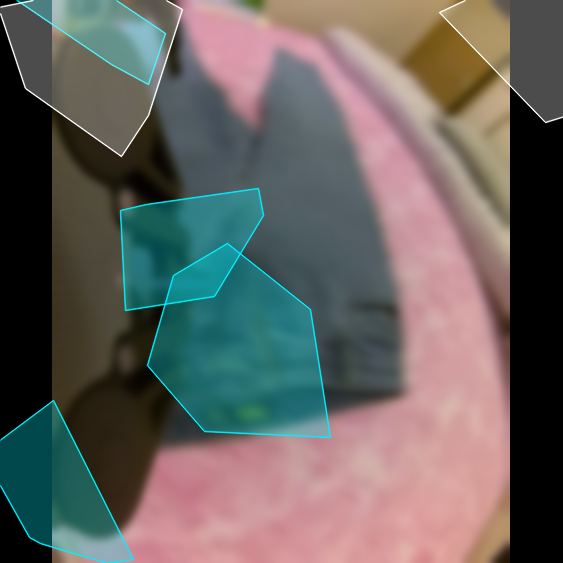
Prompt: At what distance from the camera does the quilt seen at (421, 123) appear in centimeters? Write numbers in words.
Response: fifty-eight centimetres

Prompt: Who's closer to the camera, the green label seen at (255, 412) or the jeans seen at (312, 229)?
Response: the green label

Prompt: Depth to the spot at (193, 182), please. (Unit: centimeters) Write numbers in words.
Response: twenty-three centimetres

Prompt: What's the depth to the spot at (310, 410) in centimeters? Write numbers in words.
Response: twenty centimetres

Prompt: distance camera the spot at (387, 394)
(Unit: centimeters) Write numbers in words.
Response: twenty-four centimetres

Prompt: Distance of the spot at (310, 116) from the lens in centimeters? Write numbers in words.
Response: forty-two centimetres

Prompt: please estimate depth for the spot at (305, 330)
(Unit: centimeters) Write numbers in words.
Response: twenty-three centimetres

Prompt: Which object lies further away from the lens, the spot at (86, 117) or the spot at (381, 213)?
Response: the spot at (381, 213)

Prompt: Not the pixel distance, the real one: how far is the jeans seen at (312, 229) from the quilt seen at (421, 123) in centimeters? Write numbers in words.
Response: sixty-eight centimetres

